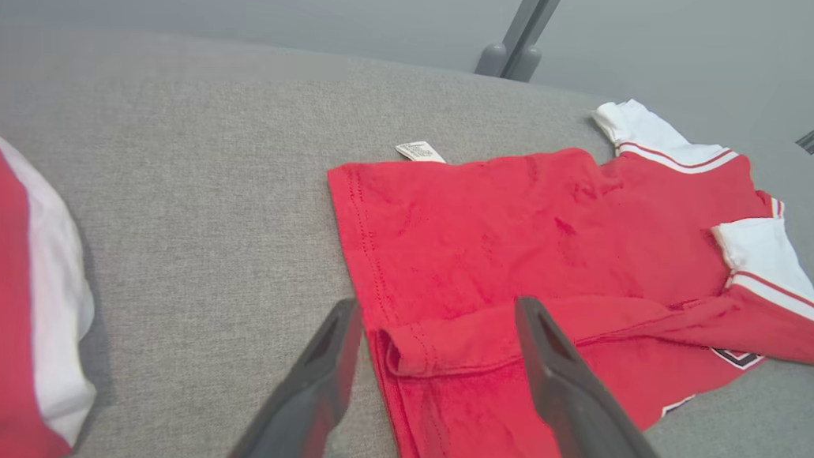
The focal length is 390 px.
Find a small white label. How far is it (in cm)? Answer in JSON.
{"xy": [418, 152], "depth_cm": 26.1}
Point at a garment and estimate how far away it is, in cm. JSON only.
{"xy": [639, 238], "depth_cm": 29.1}
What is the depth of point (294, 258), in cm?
20.1
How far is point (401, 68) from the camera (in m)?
0.311
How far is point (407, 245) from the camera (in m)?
0.223
